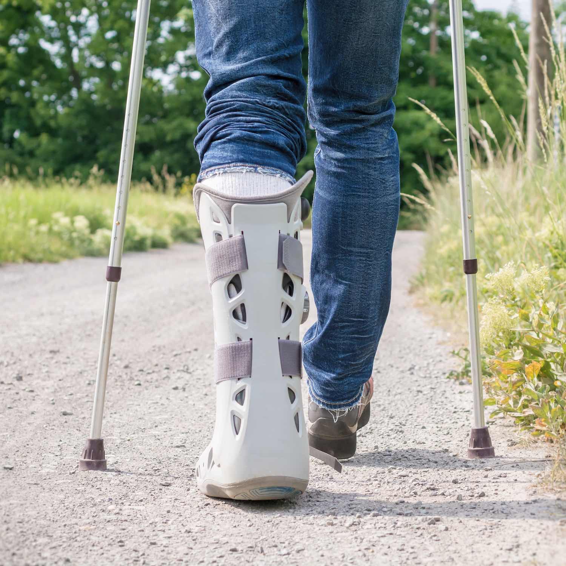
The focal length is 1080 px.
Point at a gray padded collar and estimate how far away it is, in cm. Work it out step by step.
Location: (270, 199)
Opposite edges: (194, 201), (303, 190)
Size in the image = sqrt((303 - 194)^2 + (201 - 190)^2) = 110 px
True size ≈ 14.1 cm
Depth = focal length * true size / size in the image = 1080 * 14.1 / 110 = 138.4 cm
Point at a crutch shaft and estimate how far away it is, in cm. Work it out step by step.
Location: (103, 359)
Opposite edges: (94, 437), (113, 281)
Size in the image = sqrt((113 - 94)^2 + (437 - 281)^2) = 157 px
True size ≈ 23.3 cm
Depth = focal length * true size / size in the image = 1080 * 23.3 / 157 = 160.3 cm
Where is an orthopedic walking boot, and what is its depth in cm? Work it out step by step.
Location: (256, 344)
Opposite edges: (254, 197), (256, 498)
Size in the image = sqrt((256 - 254)^2 + (498 - 197)^2) = 301 px
True size ≈ 38.8 cm
Depth = focal length * true size / size in the image = 1080 * 38.8 / 301 = 139.2 cm
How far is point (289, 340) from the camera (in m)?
1.402
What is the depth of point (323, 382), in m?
1.648
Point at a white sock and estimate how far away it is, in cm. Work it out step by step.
Location: (246, 183)
Opposite edges: (202, 182), (290, 185)
Size in the image = sqrt((290 - 202)^2 + (185 - 182)^2) = 88 px
True size ≈ 11.5 cm
Depth = focal length * true size / size in the image = 1080 * 11.5 / 88 = 141.1 cm
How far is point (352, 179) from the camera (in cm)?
155.1
